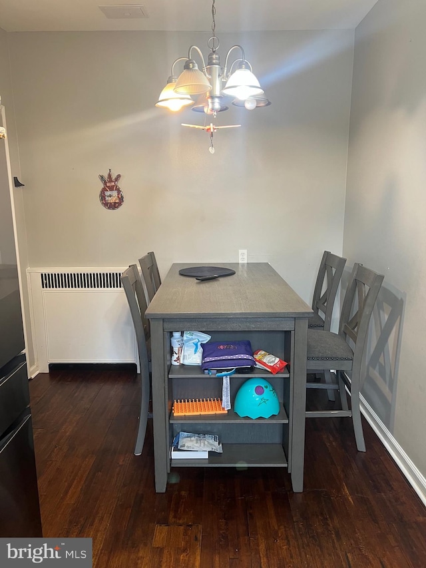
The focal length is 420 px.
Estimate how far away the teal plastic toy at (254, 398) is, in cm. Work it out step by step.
Edge pixels: (233, 403), (279, 403)
Actual span: about 20.7 cm
Span in pixels = 279 - 233 = 46 px
Distance from the camera = focal length * actual span / span in pixels = 420 * 20.7 / 46 = 189.0 cm
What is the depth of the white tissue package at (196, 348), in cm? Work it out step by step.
Edge pixels: (195, 331), (195, 365)
Actual span: about 15.8 cm
Span in pixels = 365 - 331 = 34 px
Distance from the camera = focal length * actual span / span in pixels = 420 * 15.8 / 34 = 195.2 cm
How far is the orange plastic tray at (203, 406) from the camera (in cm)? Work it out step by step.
Edge pixels: (171, 412), (227, 410)
Actual span: about 25.7 cm
Span in pixels = sqrt((227 - 171)^2 + (412 - 410)^2) = 56 px
Distance from the camera = focal length * actual span / span in pixels = 420 * 25.7 / 56 = 192.8 cm
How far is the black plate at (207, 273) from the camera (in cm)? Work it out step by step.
Edge pixels: (178, 273), (234, 270)
Actual span: about 37.5 cm
Span in pixels = sqrt((234 - 178)^2 + (273 - 270)^2) = 56 px
Distance from the camera = focal length * actual span / span in pixels = 420 * 37.5 / 56 = 281.2 cm
